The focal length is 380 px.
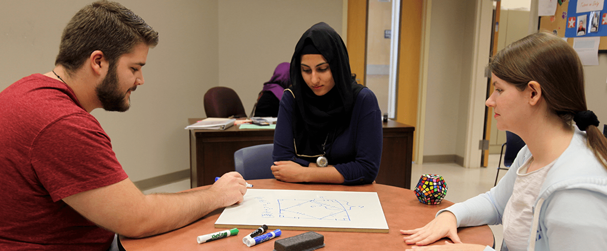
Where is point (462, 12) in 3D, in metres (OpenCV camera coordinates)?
(2.09, -1.49, 4.97)

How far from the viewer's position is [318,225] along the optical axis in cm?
107

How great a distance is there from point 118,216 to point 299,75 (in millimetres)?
1047

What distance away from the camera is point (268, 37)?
488 cm

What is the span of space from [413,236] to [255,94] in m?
4.15

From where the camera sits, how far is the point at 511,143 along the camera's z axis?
3281 mm

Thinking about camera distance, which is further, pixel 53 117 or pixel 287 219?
pixel 287 219

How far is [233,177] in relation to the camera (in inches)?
51.8

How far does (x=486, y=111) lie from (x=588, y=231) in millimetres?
4526

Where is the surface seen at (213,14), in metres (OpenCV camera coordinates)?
(-1.12, -1.37, 4.66)

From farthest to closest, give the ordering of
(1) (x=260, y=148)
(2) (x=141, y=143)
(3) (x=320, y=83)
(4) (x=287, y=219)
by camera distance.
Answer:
(2) (x=141, y=143)
(1) (x=260, y=148)
(3) (x=320, y=83)
(4) (x=287, y=219)

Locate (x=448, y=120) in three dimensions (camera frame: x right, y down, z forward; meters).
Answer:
(2.00, -0.08, 5.22)

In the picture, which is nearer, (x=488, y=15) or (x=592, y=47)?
(x=592, y=47)

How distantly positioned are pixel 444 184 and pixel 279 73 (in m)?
2.90

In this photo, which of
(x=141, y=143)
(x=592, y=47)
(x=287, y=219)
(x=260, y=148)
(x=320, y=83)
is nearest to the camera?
(x=287, y=219)

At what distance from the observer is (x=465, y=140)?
4992mm

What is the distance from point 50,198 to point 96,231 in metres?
0.16

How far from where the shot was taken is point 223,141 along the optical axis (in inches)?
116

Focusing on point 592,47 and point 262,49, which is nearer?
point 592,47

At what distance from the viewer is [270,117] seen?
369 cm

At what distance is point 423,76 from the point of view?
504 cm

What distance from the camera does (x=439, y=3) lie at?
4.90 m

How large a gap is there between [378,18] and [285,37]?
4.07 feet
